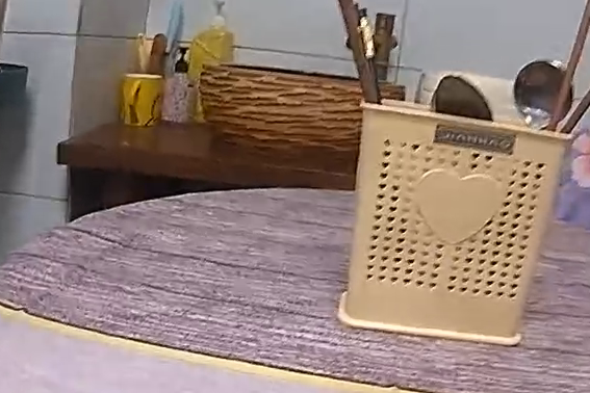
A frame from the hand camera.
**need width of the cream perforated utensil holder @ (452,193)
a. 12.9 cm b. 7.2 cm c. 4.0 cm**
a. 12.9 cm

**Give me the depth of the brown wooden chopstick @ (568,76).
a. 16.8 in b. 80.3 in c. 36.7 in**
a. 16.8 in

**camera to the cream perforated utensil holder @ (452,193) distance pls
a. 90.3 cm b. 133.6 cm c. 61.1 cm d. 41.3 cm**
d. 41.3 cm

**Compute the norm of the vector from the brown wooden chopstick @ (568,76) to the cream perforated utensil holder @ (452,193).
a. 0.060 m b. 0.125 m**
b. 0.125 m

